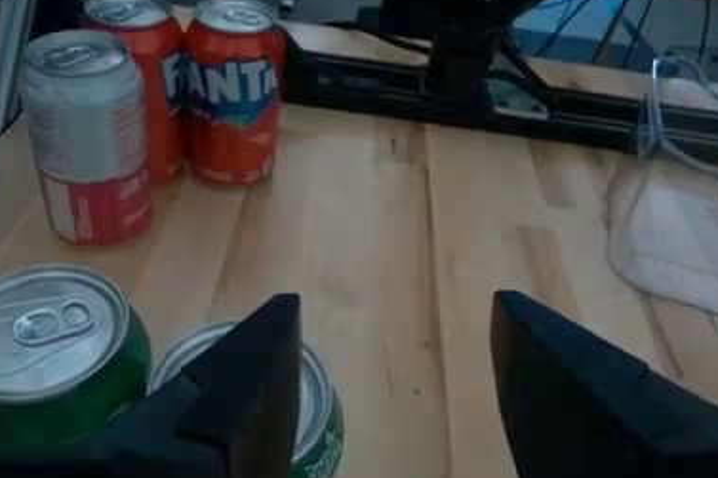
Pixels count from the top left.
is the green can at pixel x=320, y=416 closer to the camera than the red soda can at pixel x=82, y=84 or farther? one word please
closer
Is the red soda can at pixel x=82, y=84 on the right-hand or left-hand side of the green can at pixel x=320, y=416 in this picture?
left
Is the red soda can at pixel x=82, y=84 thinner than 0.14 meters in width? (Y/N)
Y
relative to the green can at pixel x=320, y=416, is the red soda can at pixel x=82, y=84 down or up in the photo
up
